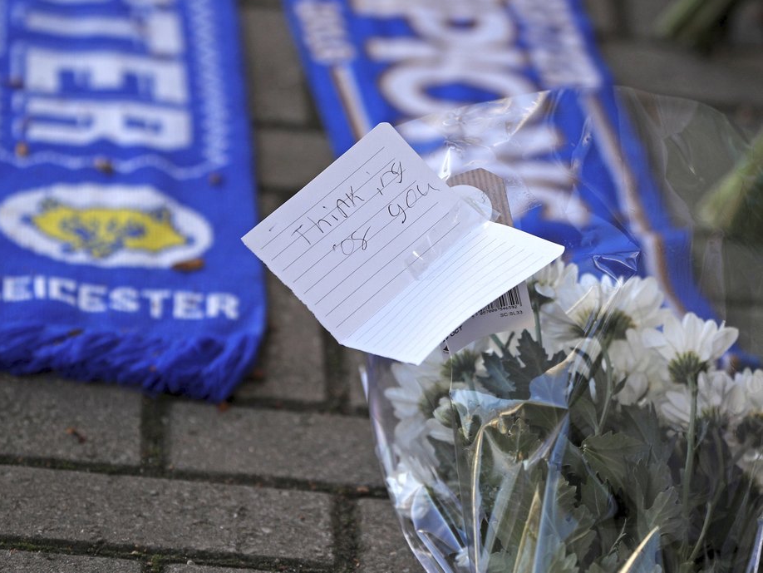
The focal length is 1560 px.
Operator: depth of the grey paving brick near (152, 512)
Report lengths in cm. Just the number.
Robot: 85.0
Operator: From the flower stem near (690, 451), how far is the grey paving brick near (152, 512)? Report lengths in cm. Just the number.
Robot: 28.9
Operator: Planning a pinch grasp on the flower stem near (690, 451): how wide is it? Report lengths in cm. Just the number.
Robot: 0.3
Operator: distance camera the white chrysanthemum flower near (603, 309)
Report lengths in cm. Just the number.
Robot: 76.6
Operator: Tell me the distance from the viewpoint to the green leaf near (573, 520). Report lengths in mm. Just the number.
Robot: 745
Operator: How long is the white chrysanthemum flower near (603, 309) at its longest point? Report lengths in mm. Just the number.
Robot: 60
